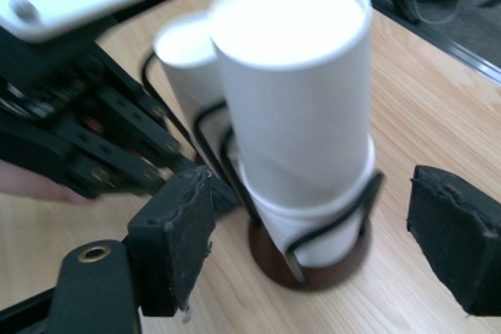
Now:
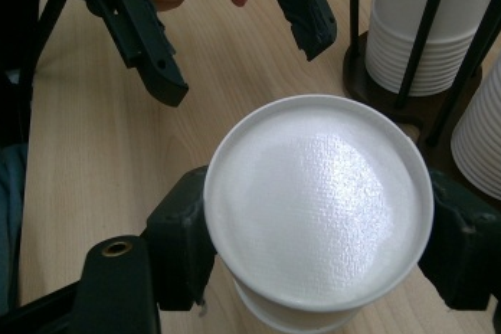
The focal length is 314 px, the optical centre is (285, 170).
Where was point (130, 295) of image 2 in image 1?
on the gripper
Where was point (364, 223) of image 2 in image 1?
out of view
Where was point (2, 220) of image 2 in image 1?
out of view
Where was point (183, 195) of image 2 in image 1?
on the gripper
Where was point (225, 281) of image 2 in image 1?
out of view
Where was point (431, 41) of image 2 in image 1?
[230, 157]
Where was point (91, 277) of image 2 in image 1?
on the gripper
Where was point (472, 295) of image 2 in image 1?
on the gripper
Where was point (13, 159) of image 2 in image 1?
out of view
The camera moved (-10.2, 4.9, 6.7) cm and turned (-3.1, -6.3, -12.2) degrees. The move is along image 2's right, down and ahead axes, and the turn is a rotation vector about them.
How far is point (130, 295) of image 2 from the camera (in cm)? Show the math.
In image 1: it moves with the camera, so can't triangulate
Depth ≈ 5.5 cm
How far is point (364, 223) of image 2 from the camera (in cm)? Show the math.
In image 1: out of view, so can't triangulate
Depth ≈ 7.9 cm
